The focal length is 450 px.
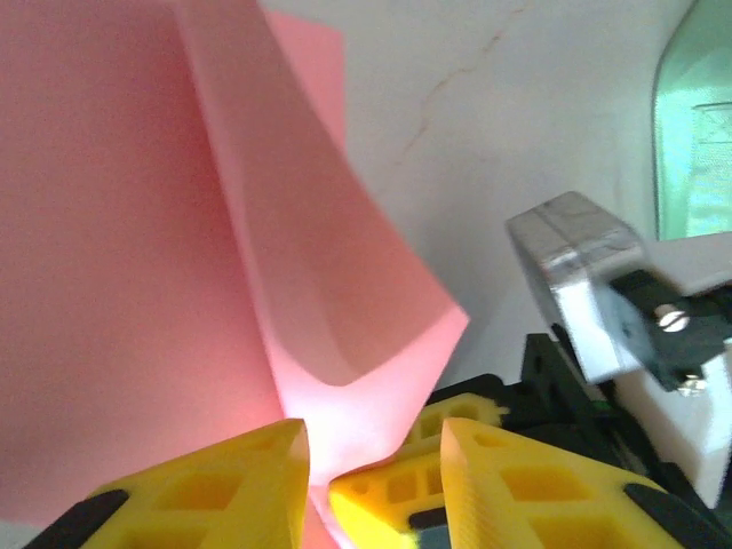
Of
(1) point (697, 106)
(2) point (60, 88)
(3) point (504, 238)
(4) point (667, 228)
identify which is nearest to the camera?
(2) point (60, 88)

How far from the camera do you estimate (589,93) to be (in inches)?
10.58

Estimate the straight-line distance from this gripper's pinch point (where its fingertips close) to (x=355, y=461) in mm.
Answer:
57

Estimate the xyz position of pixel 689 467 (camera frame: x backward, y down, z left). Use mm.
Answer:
(-127, 55, -92)

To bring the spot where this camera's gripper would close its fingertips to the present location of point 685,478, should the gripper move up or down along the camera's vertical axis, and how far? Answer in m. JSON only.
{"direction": "down", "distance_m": 0.023}

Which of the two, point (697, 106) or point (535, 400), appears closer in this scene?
point (535, 400)

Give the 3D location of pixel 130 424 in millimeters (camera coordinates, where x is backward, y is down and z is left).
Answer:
(-106, 36, 56)

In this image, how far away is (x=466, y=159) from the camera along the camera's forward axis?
0.612 ft

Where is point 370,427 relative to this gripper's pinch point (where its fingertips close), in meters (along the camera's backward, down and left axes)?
(-0.043, 0.012, 0.001)

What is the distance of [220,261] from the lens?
116 mm

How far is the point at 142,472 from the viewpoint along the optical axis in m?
0.069

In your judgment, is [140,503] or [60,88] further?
[60,88]

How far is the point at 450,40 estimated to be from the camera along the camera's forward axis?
0.550 ft

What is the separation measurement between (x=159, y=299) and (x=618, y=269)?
4.28 inches

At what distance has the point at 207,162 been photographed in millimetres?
109

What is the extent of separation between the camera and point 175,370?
0.365ft

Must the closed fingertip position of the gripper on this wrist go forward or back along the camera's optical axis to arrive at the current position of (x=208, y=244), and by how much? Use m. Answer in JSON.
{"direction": "forward", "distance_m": 0.019}

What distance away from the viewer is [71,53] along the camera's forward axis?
3.41 inches

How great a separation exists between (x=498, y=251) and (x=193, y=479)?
0.178 metres

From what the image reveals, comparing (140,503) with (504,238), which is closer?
(140,503)

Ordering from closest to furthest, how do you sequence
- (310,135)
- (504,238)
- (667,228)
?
1. (310,135)
2. (504,238)
3. (667,228)

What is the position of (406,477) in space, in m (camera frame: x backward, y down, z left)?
(-0.141, 0.064, -0.013)

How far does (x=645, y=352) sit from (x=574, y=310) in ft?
0.060

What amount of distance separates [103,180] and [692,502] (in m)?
0.167

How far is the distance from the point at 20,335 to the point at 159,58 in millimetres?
64

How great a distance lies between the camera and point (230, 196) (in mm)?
114

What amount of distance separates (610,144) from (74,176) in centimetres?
32.0
